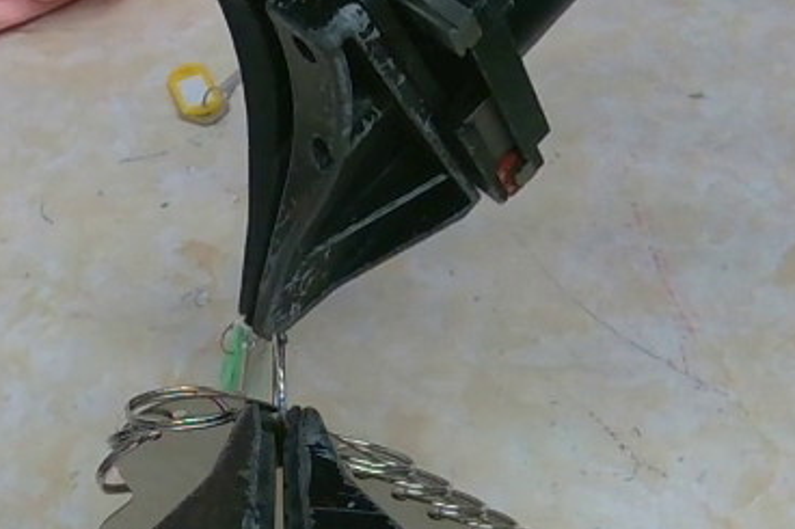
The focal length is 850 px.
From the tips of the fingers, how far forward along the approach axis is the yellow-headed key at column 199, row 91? 11.5 inches
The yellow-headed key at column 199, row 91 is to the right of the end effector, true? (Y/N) N
